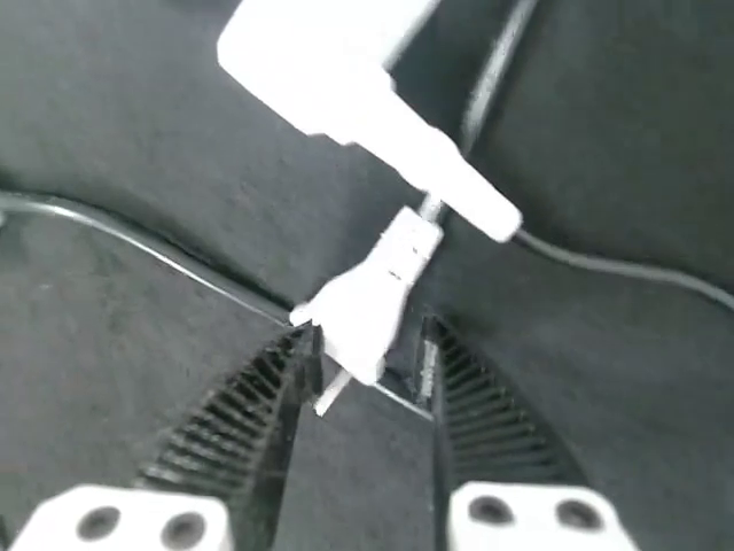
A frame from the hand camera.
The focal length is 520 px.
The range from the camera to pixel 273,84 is 7.7 cm.
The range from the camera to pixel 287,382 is 10.5 cm.
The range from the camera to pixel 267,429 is 9.4 cm.
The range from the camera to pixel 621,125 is 10.2 cm.
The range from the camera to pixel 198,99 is 11.0 cm.
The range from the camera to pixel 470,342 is 11.2 cm.
